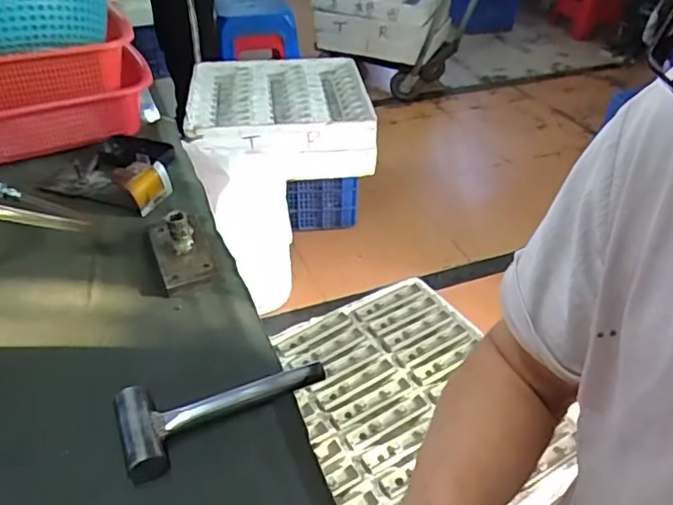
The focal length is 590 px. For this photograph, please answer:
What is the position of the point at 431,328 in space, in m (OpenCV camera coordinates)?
(0.184, 0.148, 1.149)

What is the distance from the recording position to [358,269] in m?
1.827

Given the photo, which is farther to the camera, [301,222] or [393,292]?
[301,222]

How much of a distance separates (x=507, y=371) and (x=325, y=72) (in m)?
1.799

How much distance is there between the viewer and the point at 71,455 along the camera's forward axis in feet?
1.623

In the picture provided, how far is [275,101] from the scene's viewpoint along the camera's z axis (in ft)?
6.247

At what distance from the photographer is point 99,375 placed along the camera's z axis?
22.10 inches

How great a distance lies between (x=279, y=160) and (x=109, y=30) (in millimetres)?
746

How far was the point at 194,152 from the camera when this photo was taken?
138.9 centimetres

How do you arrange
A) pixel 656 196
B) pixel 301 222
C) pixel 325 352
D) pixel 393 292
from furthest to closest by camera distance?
1. pixel 301 222
2. pixel 393 292
3. pixel 325 352
4. pixel 656 196

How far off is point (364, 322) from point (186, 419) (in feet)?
2.255

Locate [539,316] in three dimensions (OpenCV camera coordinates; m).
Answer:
(0.135, 0.042, 0.391)

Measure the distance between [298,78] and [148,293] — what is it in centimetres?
152.9

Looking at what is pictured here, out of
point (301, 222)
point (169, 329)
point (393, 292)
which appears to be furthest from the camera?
point (301, 222)

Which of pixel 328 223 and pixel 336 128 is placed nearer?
pixel 336 128

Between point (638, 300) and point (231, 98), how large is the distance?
171.8 centimetres

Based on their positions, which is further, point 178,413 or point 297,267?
point 297,267

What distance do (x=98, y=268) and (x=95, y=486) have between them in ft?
0.919

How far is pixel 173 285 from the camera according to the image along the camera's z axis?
2.075 ft

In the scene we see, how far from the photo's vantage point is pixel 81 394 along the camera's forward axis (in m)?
0.544

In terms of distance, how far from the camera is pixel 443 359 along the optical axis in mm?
1090

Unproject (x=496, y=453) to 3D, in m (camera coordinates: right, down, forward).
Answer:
(0.107, 0.134, 0.394)

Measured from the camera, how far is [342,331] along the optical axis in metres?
1.136
